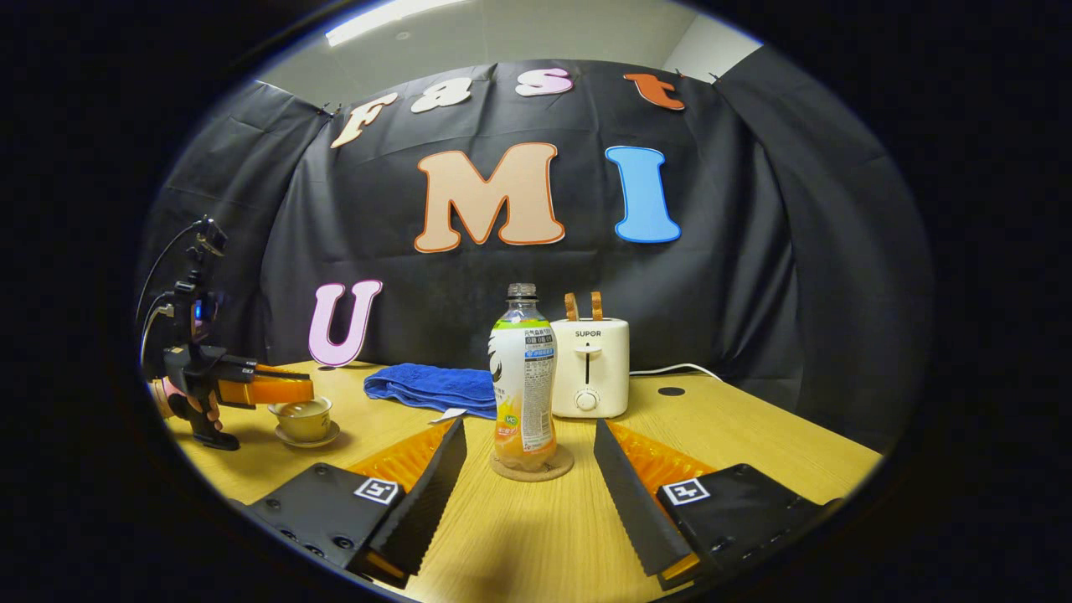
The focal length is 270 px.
What is the depth value of the bottle?
~22.8 cm.

Do you know how wide the bottle is?
~5.5 cm.

I'd like to know the distance between the towel at [437, 388] and the round cork coaster at [559, 463].
~31.8 cm.

